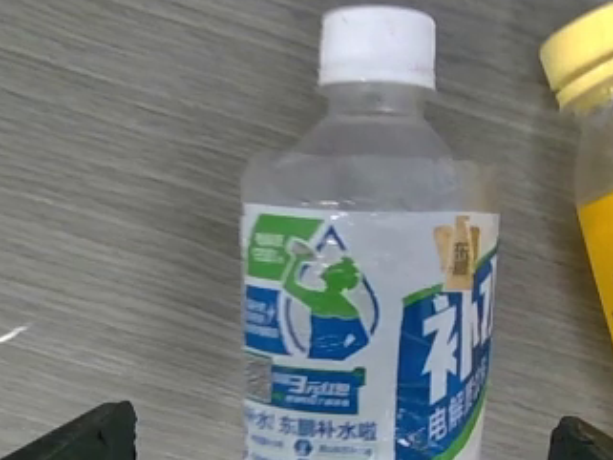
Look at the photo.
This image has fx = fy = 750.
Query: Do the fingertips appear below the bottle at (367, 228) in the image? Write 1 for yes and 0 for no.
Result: 1.
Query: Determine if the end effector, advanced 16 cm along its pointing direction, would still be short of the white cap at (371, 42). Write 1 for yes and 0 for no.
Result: 0
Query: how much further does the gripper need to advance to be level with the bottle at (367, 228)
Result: About 4.7 cm along the axis.
